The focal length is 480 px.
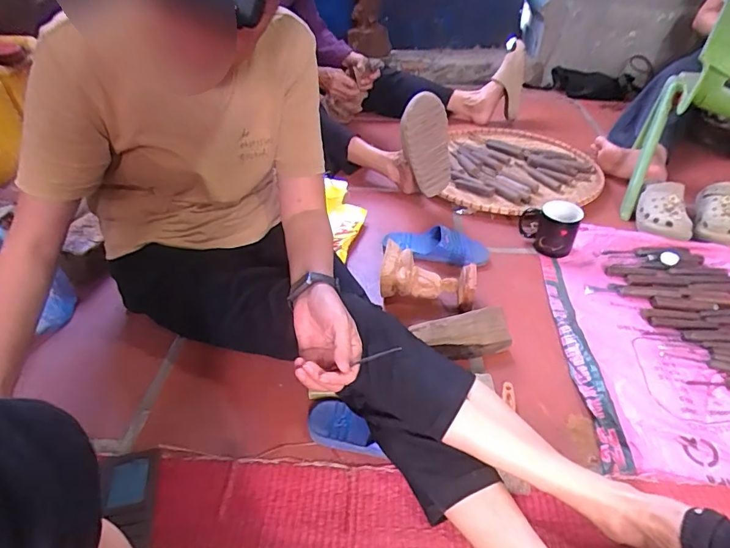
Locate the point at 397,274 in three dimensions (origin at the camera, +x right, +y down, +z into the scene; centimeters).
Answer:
(5.7, 0.2, 84.7)

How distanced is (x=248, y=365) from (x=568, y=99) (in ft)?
4.920

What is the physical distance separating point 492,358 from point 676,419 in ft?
0.895

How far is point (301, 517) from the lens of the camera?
0.593 m

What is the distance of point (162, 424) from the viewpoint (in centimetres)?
69.3

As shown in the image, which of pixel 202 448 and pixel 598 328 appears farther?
pixel 598 328

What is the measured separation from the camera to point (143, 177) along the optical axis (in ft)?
2.194

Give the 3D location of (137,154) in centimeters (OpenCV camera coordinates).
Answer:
(-29.7, -15.6, 62.1)

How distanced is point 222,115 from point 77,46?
0.633 feet

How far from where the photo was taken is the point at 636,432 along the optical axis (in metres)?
0.676

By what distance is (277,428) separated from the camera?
68.5 centimetres

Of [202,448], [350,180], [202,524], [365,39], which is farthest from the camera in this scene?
[365,39]

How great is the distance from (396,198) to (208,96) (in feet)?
2.087

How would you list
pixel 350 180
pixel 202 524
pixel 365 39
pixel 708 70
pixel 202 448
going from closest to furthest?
pixel 202 524
pixel 202 448
pixel 708 70
pixel 350 180
pixel 365 39

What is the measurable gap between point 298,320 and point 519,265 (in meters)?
0.584

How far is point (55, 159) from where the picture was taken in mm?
584

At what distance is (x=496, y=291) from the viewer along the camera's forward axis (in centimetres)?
90.6

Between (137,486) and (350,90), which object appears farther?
(350,90)

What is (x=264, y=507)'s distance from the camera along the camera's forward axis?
1.976 feet

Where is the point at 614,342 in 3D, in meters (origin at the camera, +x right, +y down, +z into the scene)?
(0.427, 0.116, 0.814)

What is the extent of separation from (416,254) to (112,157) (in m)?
0.579

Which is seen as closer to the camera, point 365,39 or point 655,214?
point 655,214

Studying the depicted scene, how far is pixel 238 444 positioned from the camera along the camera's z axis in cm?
66.6
